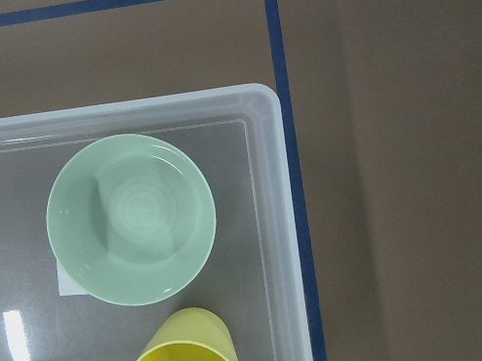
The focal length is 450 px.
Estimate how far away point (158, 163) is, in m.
0.35
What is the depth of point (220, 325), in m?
0.33
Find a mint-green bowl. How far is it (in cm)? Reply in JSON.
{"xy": [131, 218], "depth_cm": 35.8}
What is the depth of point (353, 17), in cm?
35.0
